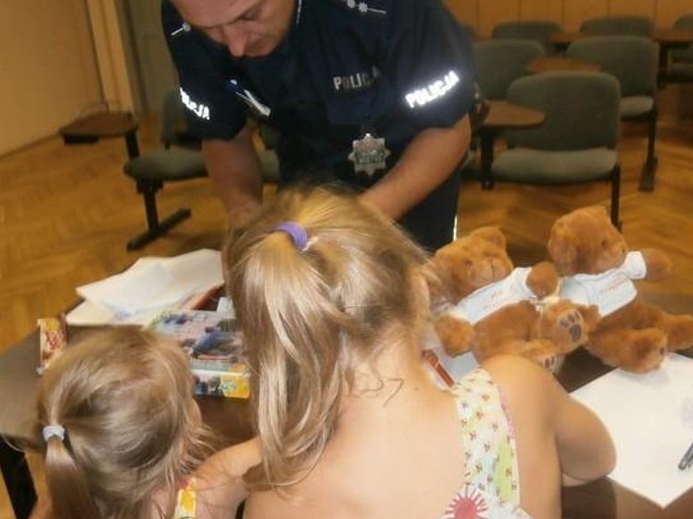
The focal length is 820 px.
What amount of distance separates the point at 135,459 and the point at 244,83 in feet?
3.17

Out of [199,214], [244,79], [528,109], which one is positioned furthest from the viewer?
[199,214]

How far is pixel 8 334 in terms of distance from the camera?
3371mm

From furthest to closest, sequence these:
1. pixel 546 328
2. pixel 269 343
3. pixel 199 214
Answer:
pixel 199 214 > pixel 546 328 > pixel 269 343

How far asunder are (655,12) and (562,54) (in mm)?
951

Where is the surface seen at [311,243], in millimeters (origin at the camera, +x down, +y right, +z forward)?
(-17, -37, 865)

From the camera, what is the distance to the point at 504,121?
3626 millimetres

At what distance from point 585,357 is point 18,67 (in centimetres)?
601

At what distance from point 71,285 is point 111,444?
9.46ft

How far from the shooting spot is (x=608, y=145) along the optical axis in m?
3.81

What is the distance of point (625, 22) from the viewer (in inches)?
219

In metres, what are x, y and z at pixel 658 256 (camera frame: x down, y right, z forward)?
(0.00, 0.51, 1.37)

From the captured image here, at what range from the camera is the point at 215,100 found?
1.84 metres

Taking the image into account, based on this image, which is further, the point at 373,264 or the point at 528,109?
the point at 528,109

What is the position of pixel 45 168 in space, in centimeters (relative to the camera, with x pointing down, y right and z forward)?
(-65, -215, 579)

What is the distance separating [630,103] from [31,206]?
355cm

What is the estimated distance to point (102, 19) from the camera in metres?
6.92

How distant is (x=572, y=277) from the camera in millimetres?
1354

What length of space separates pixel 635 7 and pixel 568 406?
217 inches

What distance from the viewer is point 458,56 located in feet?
5.59

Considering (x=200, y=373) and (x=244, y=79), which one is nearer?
(x=200, y=373)

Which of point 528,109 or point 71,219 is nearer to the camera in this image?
point 528,109

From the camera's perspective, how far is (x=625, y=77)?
4.72 m
